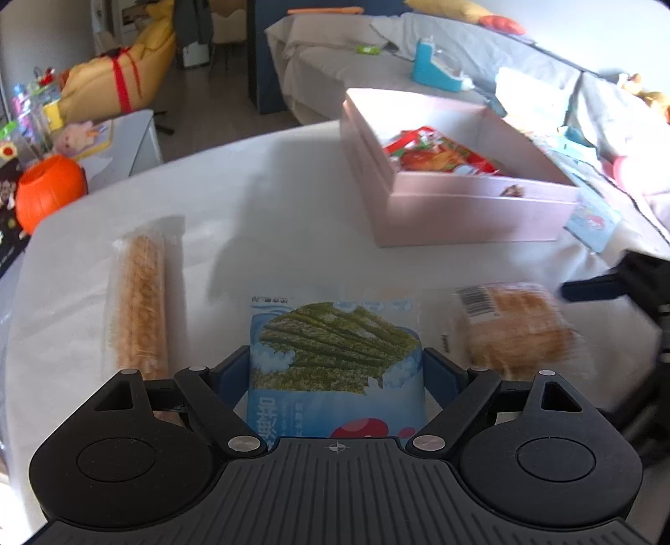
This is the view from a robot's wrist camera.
### Out of the surface at (462, 182) and the surface at (179, 177), which one is the farther away?
surface at (179, 177)

### Estimate how far from the lens the surface at (413, 211) is. Measure in inches.
8.6

### what's the real distance the surface at (179, 177) to the surface at (477, 91)
Measure in inches.
41.7

### What distance is the surface at (328, 261) from the camera at? Measure in inches.
9.0

### Measure how far the surface at (462, 182) and the surface at (328, 261) are from each other. Measure in inches.
4.5

### Check whether the surface at (298, 153) lies at a greater depth than the surface at (560, 241).
yes

### How far does the camera sit from the surface at (477, 91)? Measure in inches.
35.2

### What's the straight distance from the surface at (298, 153) over to the surface at (560, 241)? Measure in inches.
12.0

